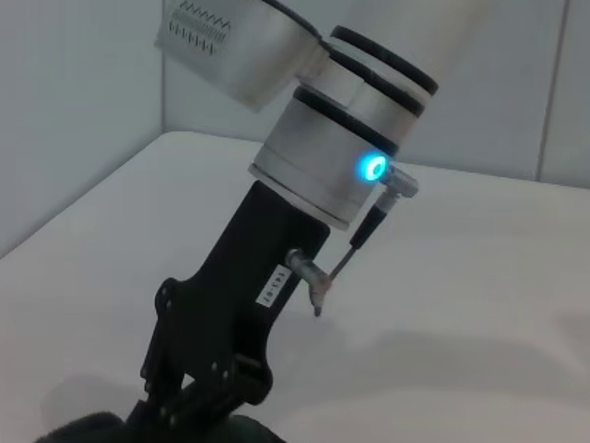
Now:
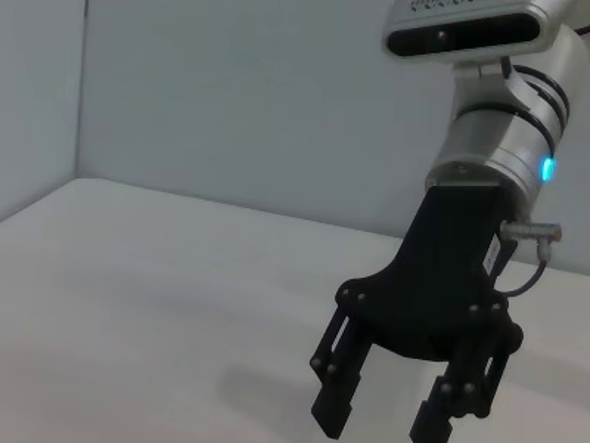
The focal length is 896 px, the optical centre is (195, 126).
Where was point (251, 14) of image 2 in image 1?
out of view
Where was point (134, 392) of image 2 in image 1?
hidden
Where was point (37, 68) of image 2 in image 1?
[120, 27]
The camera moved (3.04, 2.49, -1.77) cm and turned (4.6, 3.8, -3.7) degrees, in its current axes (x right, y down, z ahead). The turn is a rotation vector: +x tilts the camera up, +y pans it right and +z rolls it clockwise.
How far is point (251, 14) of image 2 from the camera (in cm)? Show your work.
In image 1: out of view, so can't triangulate
Depth by eye ≈ 94.0 cm
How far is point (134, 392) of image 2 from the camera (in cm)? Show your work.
In image 1: hidden, so can't triangulate
Depth by eye ≈ 61.3 cm
